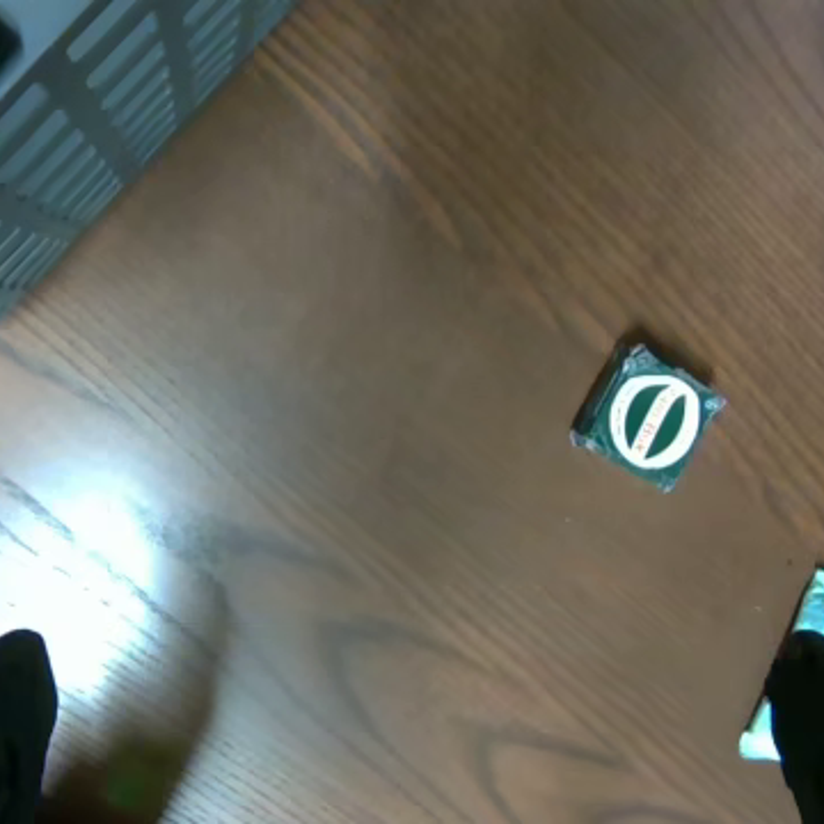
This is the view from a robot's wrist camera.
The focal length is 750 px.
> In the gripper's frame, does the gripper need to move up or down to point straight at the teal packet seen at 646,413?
down
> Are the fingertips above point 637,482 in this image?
no
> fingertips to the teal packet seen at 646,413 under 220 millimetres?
no
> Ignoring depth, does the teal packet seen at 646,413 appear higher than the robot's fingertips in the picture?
yes
